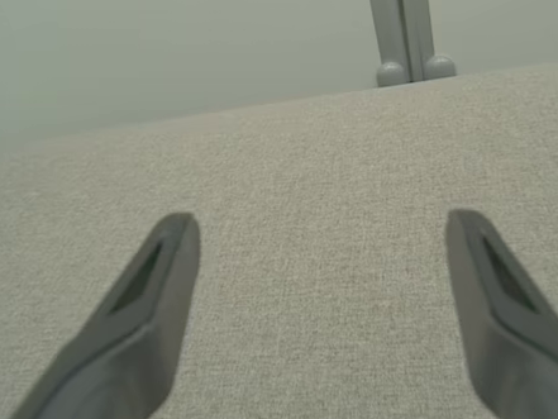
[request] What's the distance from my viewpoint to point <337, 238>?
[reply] 34.2 cm
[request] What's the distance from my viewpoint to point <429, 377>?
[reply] 26.0 cm
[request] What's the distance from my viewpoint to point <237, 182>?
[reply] 41.8 cm
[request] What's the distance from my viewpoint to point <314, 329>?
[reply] 29.5 cm
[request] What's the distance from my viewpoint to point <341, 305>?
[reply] 30.4 cm
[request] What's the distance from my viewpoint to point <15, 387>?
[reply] 32.0 cm
